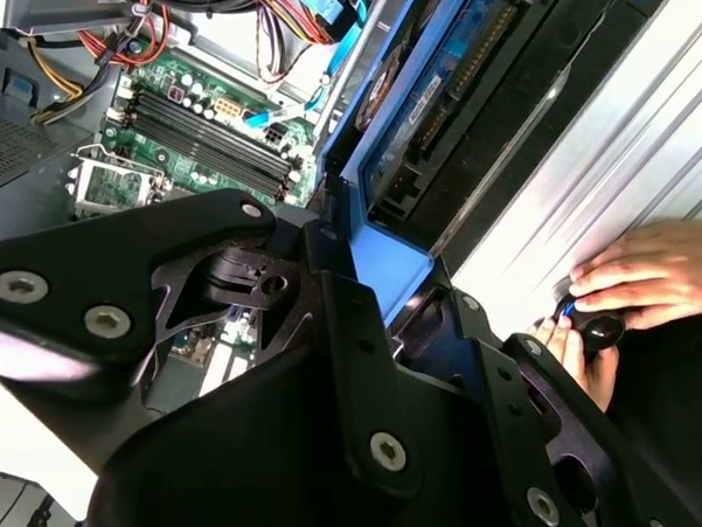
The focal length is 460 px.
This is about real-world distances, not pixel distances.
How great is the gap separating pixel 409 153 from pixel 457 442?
0.254 ft

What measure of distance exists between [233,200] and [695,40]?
1.351 feet

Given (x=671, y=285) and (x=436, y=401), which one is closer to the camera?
(x=436, y=401)

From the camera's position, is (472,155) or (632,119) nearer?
(472,155)

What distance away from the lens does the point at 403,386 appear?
87mm

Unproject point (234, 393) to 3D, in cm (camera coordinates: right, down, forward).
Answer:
(-1.8, 2.0, 7.0)

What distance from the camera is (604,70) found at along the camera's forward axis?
0.203 meters

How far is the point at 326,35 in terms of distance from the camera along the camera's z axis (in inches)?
12.09

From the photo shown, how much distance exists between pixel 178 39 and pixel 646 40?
35.8 centimetres

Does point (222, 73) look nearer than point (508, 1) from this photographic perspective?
No

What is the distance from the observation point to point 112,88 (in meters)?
0.359

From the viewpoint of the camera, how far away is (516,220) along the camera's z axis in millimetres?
431

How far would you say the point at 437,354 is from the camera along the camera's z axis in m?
0.116

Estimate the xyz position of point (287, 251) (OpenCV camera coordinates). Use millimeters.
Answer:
(-15, -3, 110)

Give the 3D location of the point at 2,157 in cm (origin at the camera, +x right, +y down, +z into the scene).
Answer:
(-23.2, -7.1, 30.4)

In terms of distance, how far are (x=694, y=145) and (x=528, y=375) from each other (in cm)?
39.5

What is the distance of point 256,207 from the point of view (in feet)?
0.360

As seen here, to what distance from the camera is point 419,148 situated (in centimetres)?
12.7

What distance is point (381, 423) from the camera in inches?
2.71

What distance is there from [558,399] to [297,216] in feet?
0.258

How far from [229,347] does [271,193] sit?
0.185 metres

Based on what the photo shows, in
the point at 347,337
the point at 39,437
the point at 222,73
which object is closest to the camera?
the point at 39,437

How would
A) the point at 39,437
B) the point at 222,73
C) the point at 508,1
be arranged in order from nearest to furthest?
the point at 39,437
the point at 508,1
the point at 222,73
